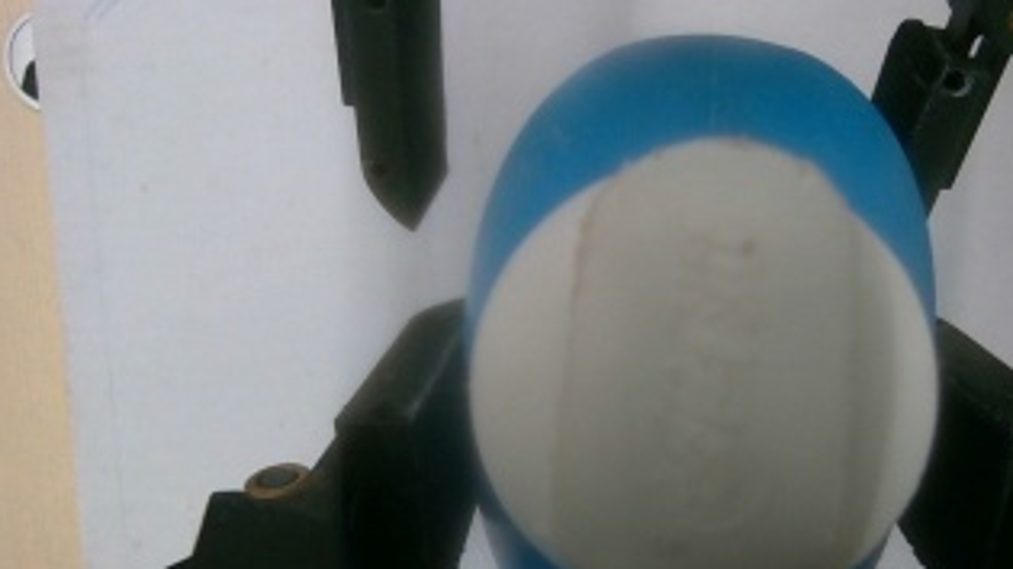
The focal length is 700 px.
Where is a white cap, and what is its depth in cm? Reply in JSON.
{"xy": [702, 374], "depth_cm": 6.5}
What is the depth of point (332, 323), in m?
0.360
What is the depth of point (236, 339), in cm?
36.4
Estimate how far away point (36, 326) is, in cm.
39.2
